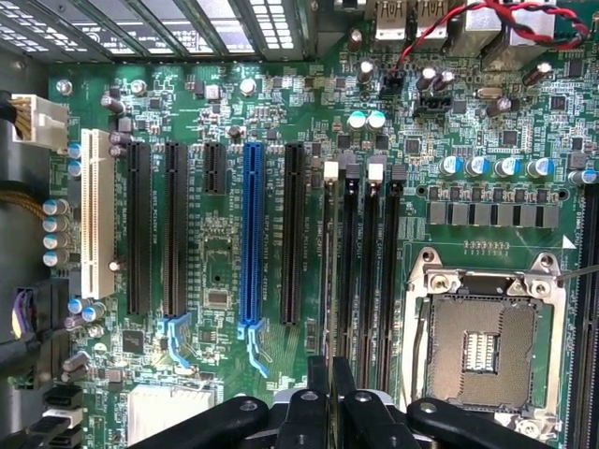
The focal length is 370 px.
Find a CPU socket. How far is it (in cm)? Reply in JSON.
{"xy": [483, 346], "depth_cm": 18.4}
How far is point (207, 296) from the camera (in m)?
0.20
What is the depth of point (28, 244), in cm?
19.5
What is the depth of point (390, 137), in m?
0.18
